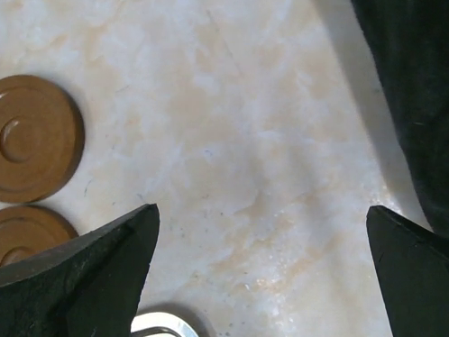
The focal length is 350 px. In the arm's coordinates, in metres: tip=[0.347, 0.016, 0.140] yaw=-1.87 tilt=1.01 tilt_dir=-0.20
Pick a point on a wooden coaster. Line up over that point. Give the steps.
Wooden coaster: at (33, 136)
Where the gripper would land: (289, 208)
Offset right in the image ~ -0.213 m
Offset up in the image ~ 0.059 m
Image right, in the arm's axes = (cos(yaw), sin(yaw)) = (cos(-1.87), sin(-1.87)) = (-0.295, -0.956)
Image up, in the arm's axes = (-sin(yaw), cos(yaw)) = (0.956, -0.295)
Move = offset right * image right + offset up * image up = -0.213 * (-0.295, -0.956) + 0.059 * (0.956, -0.295) = (0.119, 0.186) m
New position = tip + move = (0.347, 0.016) + (0.119, 0.186) = (0.466, 0.202) m
Length of the move = sqrt(0.119**2 + 0.186**2) = 0.221 m
Lined up before moving (within 0.02 m)? 0.221 >= 0.02, so no
